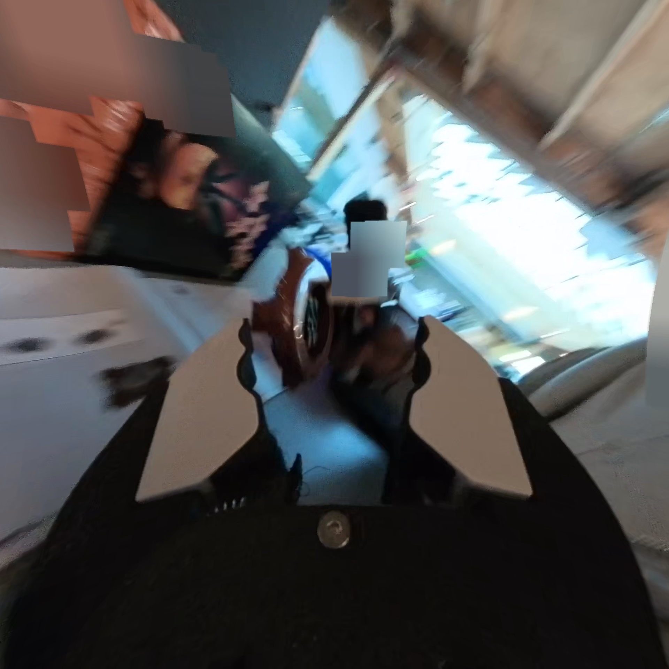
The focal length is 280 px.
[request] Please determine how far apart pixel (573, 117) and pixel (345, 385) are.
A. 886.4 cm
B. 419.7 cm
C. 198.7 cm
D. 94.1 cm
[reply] B
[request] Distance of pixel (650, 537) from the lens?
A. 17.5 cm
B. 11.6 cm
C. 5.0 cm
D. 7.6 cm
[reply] A
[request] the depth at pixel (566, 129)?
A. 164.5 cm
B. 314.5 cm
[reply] B
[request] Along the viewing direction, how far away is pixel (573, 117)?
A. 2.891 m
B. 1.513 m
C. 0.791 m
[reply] A
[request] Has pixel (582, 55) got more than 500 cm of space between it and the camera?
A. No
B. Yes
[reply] A
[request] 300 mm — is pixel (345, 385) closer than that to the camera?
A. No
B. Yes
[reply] A
